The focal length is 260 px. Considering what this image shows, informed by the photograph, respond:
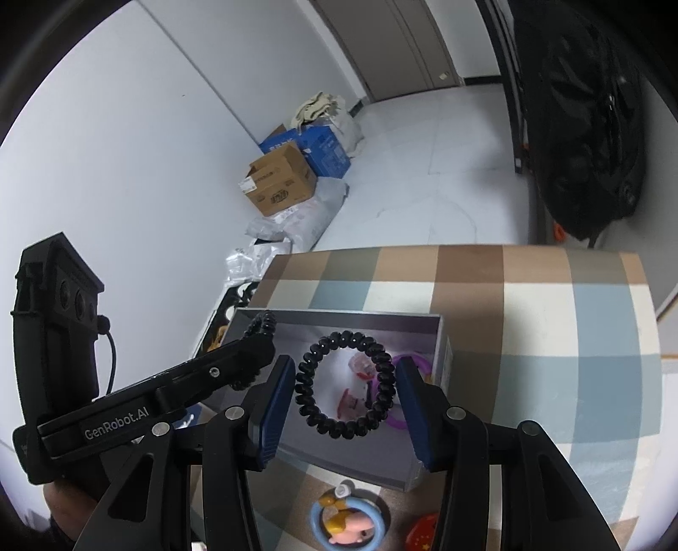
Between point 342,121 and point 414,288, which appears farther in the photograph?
point 342,121

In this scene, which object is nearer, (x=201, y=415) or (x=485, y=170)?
(x=201, y=415)

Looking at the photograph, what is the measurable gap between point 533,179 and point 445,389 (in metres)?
0.954

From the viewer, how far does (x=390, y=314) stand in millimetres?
152

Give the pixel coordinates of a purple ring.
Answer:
(419, 362)

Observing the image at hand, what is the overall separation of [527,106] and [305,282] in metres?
0.496

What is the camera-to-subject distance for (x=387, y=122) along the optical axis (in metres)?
1.504

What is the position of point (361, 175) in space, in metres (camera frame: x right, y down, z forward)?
(0.076, -0.595, 1.208)

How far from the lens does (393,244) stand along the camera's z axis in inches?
34.00

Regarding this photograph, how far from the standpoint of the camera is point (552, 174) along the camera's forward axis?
10.44 inches

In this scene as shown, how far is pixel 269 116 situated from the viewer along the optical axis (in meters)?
1.137

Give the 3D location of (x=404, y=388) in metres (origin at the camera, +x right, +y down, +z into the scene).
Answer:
(0.024, 0.038, 0.100)

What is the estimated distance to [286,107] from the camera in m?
1.226

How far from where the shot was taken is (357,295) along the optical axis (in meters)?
0.255

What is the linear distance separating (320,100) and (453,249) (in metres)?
1.257

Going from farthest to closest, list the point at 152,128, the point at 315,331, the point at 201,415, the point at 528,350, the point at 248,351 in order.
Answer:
the point at 152,128, the point at 201,415, the point at 315,331, the point at 528,350, the point at 248,351

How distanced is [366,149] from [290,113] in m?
0.515

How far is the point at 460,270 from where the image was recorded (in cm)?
21.6
